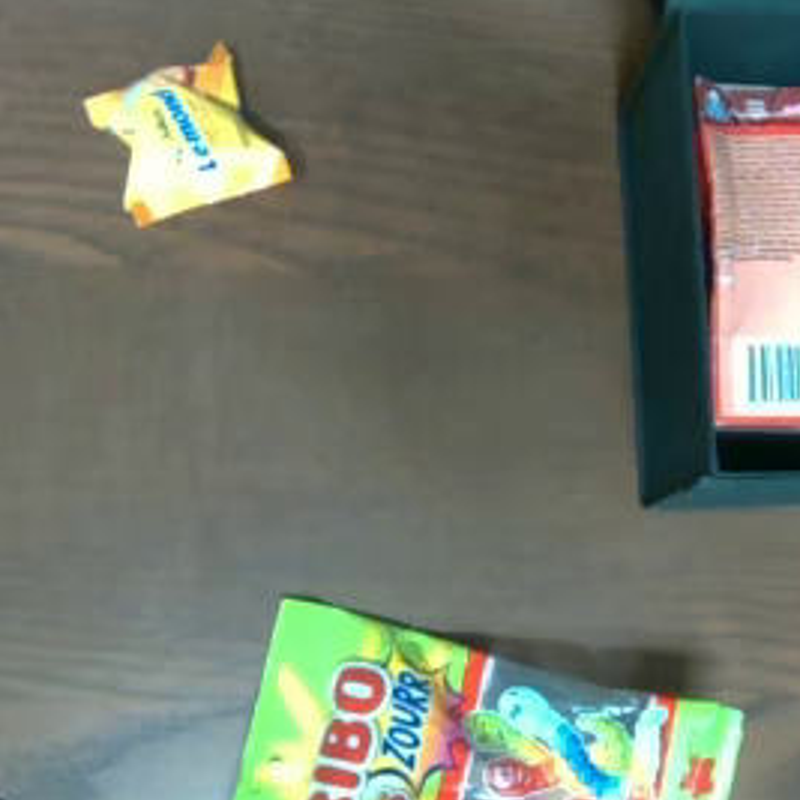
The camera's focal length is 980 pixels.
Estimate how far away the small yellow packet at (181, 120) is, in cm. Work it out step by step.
Physical size ≈ 5.9 cm
Endpoints: (162, 71), (215, 204)
Size in the image = √((215 - 162)² + (204 - 71)²) = 143 px
Distance from the camera = focal length · physical size / size in the image = 980 · 5.9 / 143 = 40.4 cm
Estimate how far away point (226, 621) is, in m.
0.396
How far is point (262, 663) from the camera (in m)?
0.395
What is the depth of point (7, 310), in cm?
40.3
